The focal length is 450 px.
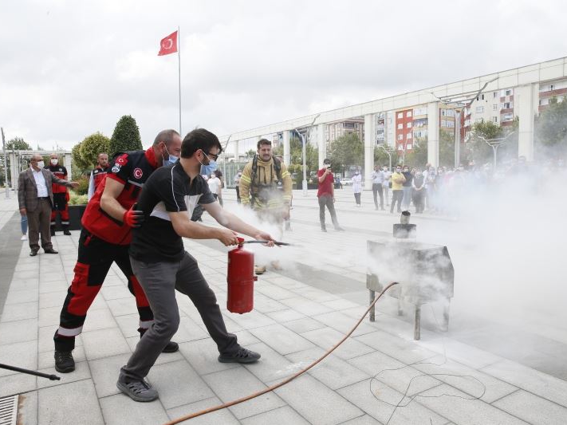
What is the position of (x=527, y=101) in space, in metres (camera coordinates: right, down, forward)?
(13.14, -5.97, 23.87)

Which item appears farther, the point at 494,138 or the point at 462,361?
the point at 494,138

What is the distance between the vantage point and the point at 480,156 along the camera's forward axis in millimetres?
33440

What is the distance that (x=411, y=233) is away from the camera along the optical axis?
430 cm

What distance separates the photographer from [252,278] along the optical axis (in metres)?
3.31

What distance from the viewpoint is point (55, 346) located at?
11.2 ft

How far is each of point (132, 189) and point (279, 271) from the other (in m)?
3.68

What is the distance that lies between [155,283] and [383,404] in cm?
160

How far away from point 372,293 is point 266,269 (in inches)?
108

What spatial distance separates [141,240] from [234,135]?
53808 millimetres

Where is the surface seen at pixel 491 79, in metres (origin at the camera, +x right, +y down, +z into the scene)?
(11.43, -7.31, 24.38)

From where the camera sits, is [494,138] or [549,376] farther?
[494,138]

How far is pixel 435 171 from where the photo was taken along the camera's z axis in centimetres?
1831

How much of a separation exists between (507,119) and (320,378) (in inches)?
2824

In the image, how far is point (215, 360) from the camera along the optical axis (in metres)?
3.51

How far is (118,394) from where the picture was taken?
2.98 meters

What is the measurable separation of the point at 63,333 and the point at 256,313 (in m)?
1.90

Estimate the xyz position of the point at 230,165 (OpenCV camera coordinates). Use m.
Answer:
(-5.43, -4.79, 45.91)

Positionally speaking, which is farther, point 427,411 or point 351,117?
point 351,117

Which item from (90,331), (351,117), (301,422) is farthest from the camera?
(351,117)

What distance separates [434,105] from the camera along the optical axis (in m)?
30.5

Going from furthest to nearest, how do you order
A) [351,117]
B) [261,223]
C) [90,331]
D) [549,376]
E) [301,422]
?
[351,117] > [261,223] > [90,331] > [549,376] > [301,422]

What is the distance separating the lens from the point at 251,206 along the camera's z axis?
267 inches
